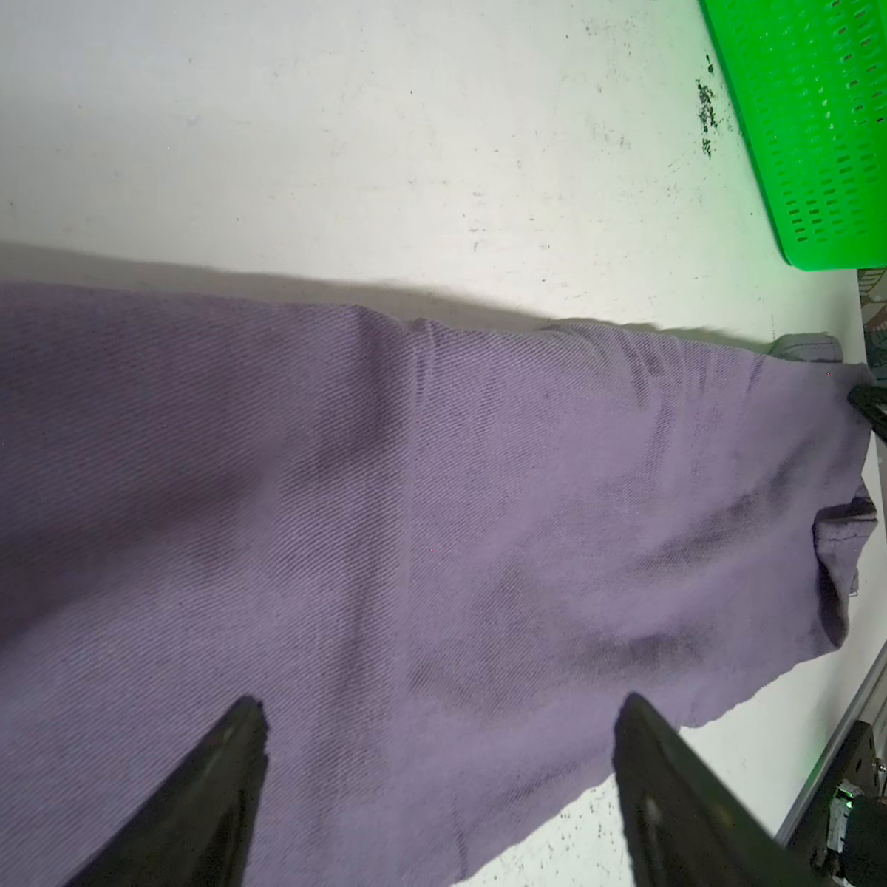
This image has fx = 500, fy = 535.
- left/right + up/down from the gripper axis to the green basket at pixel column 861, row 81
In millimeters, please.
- 253 millimeters to the right, 130 millimeters up
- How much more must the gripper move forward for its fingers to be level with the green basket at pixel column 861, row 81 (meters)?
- 0.290 meters
